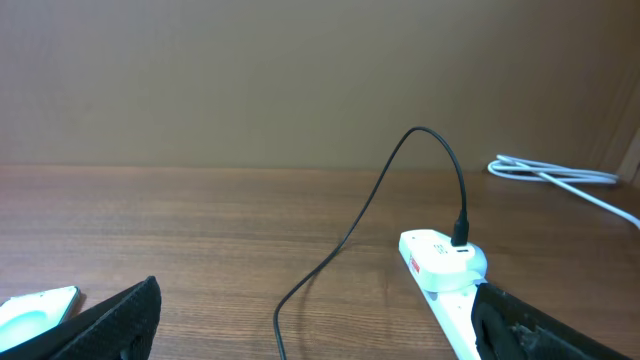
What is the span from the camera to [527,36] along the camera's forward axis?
51.8cm

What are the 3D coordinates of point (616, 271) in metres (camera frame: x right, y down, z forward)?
(0.345, 0.106, 0.370)

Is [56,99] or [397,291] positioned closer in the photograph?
[397,291]

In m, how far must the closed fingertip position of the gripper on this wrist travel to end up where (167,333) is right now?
0.267

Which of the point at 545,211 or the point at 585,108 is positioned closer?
the point at 545,211

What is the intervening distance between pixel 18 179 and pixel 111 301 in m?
0.722

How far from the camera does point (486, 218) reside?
0.470m

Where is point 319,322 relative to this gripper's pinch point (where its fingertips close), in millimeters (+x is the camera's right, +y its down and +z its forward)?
(3, 102, 214)

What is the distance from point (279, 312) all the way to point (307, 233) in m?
0.136

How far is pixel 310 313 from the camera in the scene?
12.55 inches

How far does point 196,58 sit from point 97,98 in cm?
21.0

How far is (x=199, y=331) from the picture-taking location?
299 mm

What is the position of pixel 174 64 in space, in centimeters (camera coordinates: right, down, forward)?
(-24.8, -20.0, 56.2)

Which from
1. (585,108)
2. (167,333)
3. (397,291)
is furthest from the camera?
(585,108)

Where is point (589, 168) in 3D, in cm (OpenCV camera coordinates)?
(51.9, -2.0, 61.1)

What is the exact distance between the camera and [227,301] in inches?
13.08

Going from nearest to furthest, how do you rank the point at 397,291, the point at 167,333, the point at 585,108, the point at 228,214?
the point at 167,333, the point at 397,291, the point at 228,214, the point at 585,108

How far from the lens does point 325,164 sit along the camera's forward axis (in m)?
0.632

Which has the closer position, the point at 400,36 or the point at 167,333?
the point at 167,333

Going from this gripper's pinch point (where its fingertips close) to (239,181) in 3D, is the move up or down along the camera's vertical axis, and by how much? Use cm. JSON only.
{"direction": "up", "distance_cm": 3.1}

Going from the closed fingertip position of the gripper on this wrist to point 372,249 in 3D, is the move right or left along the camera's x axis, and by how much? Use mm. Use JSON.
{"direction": "right", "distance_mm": 70}

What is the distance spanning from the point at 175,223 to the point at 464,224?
37.5 cm

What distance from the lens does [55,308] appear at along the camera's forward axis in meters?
0.311

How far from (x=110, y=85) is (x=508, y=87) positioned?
2.312 feet

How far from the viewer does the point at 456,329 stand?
0.276 m

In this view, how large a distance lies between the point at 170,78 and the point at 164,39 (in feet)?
0.210

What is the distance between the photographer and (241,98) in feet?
1.912
